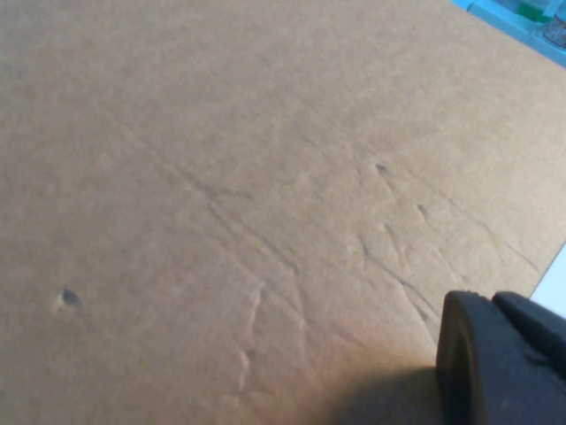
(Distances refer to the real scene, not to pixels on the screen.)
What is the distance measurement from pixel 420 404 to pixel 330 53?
13.4cm

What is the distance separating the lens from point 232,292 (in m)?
0.117

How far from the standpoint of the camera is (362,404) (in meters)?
0.107

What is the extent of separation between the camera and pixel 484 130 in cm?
19.0

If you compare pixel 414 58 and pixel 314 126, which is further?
pixel 414 58

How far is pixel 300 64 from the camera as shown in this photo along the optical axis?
18.9 centimetres

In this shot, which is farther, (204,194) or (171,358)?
(204,194)

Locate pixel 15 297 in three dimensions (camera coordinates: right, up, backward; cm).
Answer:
(-5.2, -1.5, -10.4)

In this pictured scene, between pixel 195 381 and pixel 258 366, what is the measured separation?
0.013m

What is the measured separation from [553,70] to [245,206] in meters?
0.176

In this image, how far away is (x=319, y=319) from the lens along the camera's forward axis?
118 millimetres

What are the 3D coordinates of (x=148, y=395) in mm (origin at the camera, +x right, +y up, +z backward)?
(-25, -32, -98)

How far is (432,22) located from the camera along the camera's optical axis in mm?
242

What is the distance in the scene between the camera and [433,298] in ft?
0.429

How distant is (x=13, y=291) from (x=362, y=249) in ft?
0.258

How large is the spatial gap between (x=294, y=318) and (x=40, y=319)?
5.0 cm

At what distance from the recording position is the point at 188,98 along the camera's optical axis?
158 millimetres

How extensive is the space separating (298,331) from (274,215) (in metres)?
0.033

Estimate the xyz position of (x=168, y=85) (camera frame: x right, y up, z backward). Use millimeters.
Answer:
(-34, 39, -160)

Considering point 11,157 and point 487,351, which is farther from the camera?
point 11,157

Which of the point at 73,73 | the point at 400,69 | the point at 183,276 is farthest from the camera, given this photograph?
the point at 400,69

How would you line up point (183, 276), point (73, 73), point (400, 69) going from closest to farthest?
point (183, 276) < point (73, 73) < point (400, 69)

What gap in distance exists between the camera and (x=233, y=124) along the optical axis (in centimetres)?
15.6
